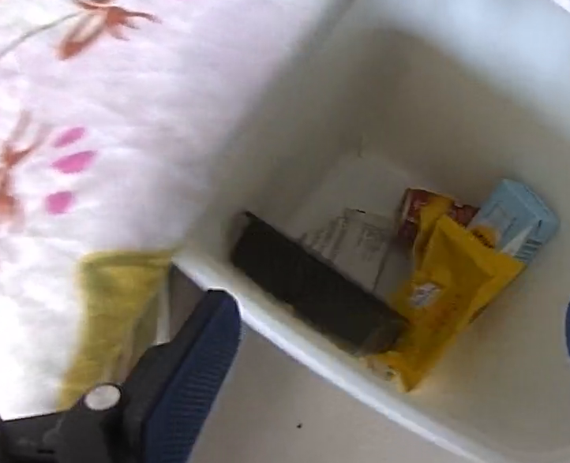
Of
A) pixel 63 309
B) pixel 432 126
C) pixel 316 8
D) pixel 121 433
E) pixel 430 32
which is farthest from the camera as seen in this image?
pixel 432 126

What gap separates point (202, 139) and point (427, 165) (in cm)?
32.7

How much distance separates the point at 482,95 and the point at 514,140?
0.043m

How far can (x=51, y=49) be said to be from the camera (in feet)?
0.442

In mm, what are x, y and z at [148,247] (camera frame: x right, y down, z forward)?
(-34, 4, 119)

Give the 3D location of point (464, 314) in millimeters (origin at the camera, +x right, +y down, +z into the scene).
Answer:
(122, 60, 320)

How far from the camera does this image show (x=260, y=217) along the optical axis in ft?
1.136

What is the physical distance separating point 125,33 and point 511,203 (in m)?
0.293

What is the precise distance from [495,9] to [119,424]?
270mm

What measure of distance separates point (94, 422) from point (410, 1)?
280mm

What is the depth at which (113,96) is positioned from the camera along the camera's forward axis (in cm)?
12.8

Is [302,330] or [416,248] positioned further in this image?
[416,248]

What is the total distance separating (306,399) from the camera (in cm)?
40.2

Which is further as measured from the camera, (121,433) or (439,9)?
(439,9)

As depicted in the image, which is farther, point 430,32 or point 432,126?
point 432,126

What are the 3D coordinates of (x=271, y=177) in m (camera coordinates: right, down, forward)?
(-0.009, -0.036, 0.327)

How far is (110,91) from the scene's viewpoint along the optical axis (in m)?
0.129

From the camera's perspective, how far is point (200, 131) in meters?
0.125

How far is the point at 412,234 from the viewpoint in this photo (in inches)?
16.19

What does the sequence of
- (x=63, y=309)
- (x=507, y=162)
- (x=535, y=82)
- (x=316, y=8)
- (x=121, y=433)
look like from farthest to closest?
(x=507, y=162), (x=535, y=82), (x=316, y=8), (x=63, y=309), (x=121, y=433)

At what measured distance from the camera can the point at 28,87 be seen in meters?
0.131

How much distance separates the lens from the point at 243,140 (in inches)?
5.15

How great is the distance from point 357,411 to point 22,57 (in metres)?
0.366
